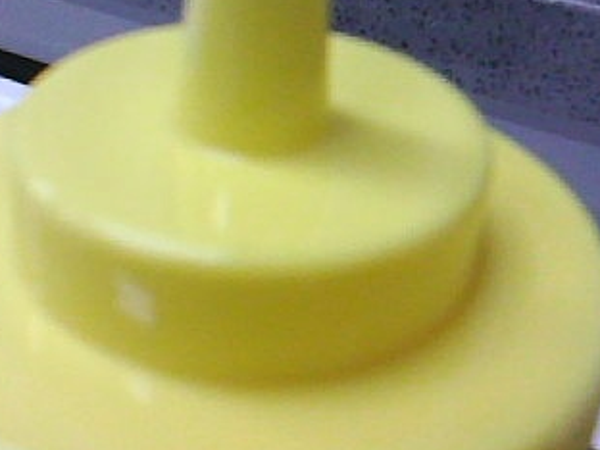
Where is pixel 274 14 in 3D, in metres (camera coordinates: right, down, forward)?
(-0.002, -0.014, 0.063)

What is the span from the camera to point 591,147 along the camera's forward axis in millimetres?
324

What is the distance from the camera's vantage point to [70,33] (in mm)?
415

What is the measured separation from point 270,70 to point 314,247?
0.042ft

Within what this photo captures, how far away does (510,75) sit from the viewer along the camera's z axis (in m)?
0.32

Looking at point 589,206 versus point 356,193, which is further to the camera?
point 589,206

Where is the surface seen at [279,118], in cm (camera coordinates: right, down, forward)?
(-0.1, -0.7, 6.6)

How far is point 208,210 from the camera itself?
6.2 cm

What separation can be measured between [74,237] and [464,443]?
0.094ft

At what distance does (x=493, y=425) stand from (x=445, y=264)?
1.1 cm

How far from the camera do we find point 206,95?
66 millimetres

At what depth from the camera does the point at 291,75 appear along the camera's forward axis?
65 mm

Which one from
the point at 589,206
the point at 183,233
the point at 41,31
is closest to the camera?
the point at 183,233

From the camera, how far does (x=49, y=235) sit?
6.2 cm

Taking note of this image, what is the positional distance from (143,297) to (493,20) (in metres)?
0.27

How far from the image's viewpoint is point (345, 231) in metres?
0.06

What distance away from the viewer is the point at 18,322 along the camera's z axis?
0.212ft

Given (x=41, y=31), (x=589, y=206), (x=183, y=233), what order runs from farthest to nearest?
(x=41, y=31)
(x=589, y=206)
(x=183, y=233)

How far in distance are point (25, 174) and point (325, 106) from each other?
0.02 metres

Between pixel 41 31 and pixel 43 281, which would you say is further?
pixel 41 31

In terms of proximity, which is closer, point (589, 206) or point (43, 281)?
point (43, 281)

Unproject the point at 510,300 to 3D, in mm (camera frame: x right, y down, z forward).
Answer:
(16, 6, 72)
